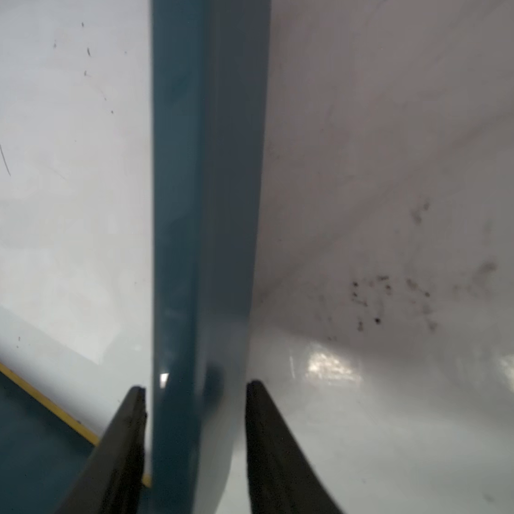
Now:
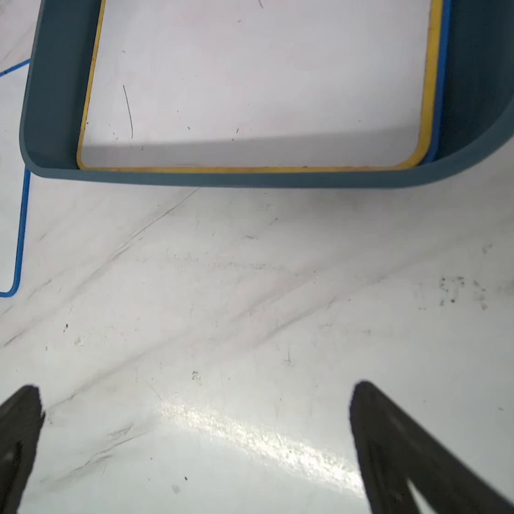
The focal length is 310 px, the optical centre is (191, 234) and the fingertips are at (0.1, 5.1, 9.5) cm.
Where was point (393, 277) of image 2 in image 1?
[283, 290]
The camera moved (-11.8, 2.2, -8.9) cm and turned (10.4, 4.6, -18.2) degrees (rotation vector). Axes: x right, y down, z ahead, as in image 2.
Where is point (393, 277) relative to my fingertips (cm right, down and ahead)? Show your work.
Match in image 1: (283, 290)
Lens distortion: small
With the camera's turn undone = (283, 290) rotated by (-10.4, -4.6, 18.2) degrees = (230, 372)
Shift in x = 230 - 393 = -163 px
Pixels from centre = 230 - 191 = 39 px
Depth = (focal length * move right - pixels from centre * move ahead) / shift = (310 * (-11.8) - 39 * (-8.9)) / (-163) = (-3658 - (-347.1)) / (-163) = -3310.9 / (-163) = 20.3 cm
Right of the camera ≈ 13.3 cm
Down from the camera ≈ 2.6 cm
From the fingertips = (right, down, depth) - fingertips = (13.3, 2.6, 20.3) - (0.1, 5.1, 9.5) = (13.2, -2.5, 10.8) cm
Between the fingers? no
